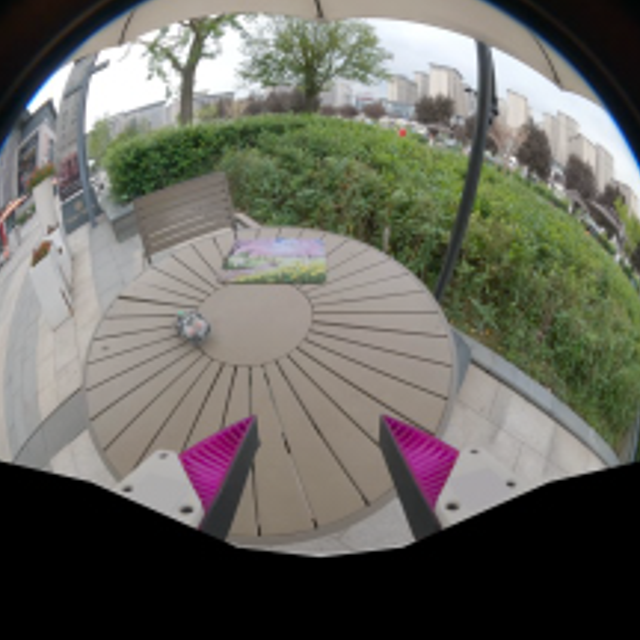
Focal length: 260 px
Let me know the depth of the thin dark pole at pixel (472, 155). (Unit: metres) 0.630 meters.
What is the direct line distance between the wooden bench at pixel (185, 208) and the pale purple mouse mat at pixel (277, 256)? (Unit: metres) 0.746 meters.
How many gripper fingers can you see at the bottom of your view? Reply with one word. Two
depth from camera for the small grey mouse at pixel (194, 330)
(Unit: metres) 0.447 meters.
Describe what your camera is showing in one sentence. A gripper with pink-lined fingers is held over a round slatted table outdoors, with a colourful printed rectangle and a small roundish object on it, and a hedge and buildings beyond.
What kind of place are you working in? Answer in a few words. An outdoor paved seating area
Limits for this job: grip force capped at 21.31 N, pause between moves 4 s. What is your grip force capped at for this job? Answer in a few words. 21.31 N
Does the gap between the lens and the green hedge at pixel (434, 200) exceed 1.2 meters? Yes.
